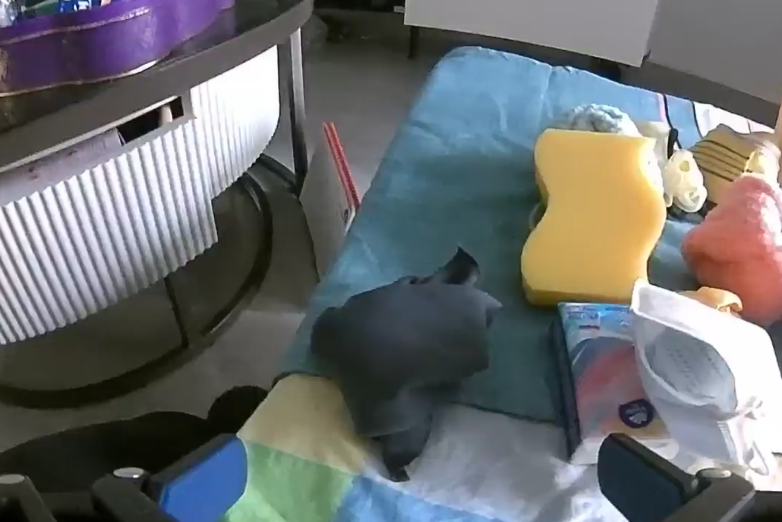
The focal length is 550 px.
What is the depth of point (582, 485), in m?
0.202
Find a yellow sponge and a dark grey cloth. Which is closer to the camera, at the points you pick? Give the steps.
Yellow sponge: at (595, 218), depth: about 25.4 cm
Dark grey cloth: at (405, 342), depth: about 20.2 cm
Compare the depths: 20.2 < 25.4
Closer to the camera: dark grey cloth
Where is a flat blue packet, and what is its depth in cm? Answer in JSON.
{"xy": [595, 394], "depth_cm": 20.6}
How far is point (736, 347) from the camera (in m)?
0.150
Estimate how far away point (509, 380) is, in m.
0.235
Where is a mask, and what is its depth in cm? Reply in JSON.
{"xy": [698, 372], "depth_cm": 15.7}
